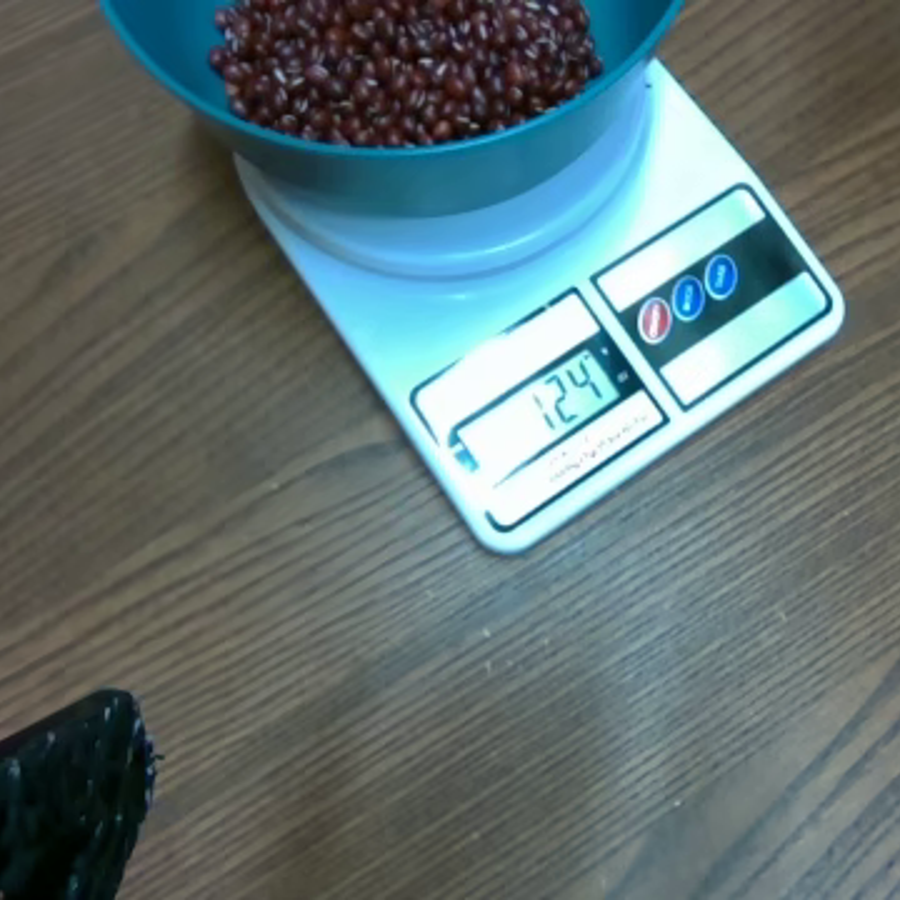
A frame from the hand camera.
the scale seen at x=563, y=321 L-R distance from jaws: right by 0.5cm
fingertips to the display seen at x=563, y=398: 18.0cm
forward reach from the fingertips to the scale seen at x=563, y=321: 19.2cm
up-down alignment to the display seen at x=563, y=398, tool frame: down by 3.0cm
